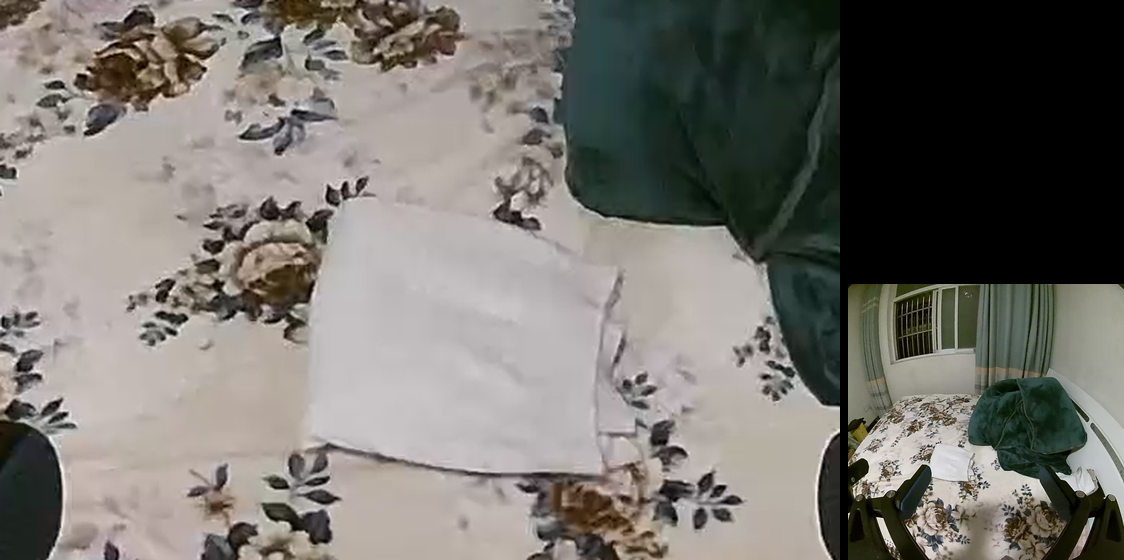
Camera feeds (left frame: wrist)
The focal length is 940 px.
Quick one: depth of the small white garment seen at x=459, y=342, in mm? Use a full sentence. The small white garment seen at x=459, y=342 sits 785 mm from the camera.
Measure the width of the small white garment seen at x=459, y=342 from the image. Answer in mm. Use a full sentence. The small white garment seen at x=459, y=342 is approximately 261 mm in width.
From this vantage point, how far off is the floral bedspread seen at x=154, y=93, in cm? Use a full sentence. The distance between the lens and the floral bedspread seen at x=154, y=93 is 98.8 cm.
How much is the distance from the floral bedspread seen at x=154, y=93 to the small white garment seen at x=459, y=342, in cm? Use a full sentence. The floral bedspread seen at x=154, y=93 and the small white garment seen at x=459, y=342 sit about 44.4 cm from each other.
